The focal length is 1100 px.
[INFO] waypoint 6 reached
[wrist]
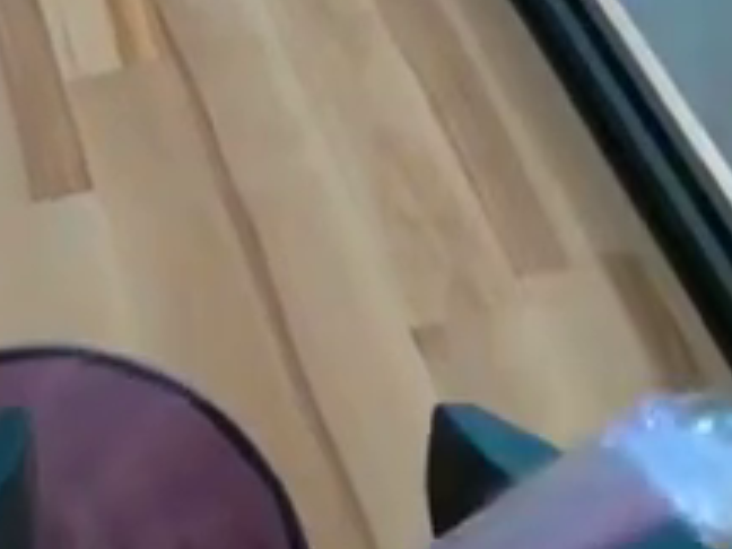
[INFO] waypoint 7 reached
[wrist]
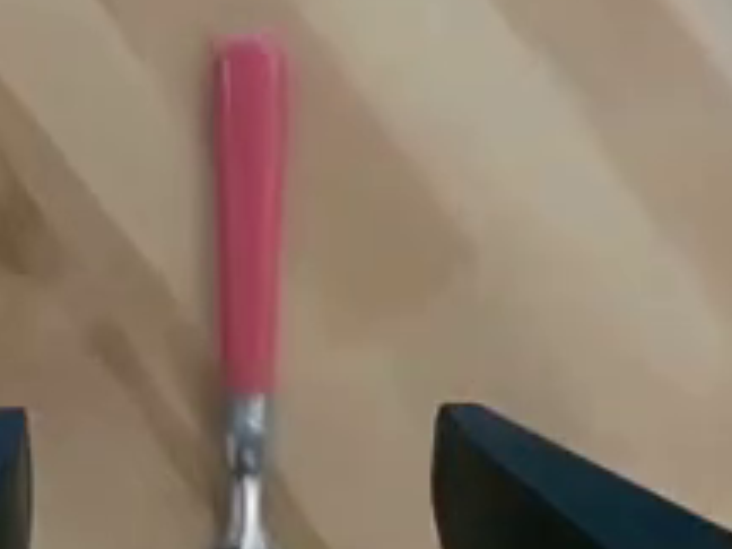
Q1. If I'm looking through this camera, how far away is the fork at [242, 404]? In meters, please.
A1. around 0.275 m

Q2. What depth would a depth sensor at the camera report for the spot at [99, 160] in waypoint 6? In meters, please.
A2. around 0.399 m

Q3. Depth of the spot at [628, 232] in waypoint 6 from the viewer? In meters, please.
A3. around 0.415 m

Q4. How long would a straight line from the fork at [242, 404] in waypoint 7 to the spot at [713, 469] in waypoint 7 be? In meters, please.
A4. around 0.121 m

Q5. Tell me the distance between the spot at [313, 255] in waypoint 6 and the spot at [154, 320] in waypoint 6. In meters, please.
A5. around 0.061 m

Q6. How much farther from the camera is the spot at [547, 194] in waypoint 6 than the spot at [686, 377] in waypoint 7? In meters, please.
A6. 0.115 m

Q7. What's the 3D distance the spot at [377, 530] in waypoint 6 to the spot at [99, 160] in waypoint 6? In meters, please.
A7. around 0.166 m

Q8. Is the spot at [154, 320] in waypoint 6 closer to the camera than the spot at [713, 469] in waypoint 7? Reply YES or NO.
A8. NO

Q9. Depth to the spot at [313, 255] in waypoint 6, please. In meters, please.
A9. around 0.391 m

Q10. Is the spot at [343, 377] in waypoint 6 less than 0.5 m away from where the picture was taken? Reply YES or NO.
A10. YES

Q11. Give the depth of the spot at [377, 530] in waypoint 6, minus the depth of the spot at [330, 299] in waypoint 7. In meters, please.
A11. 0.054 m

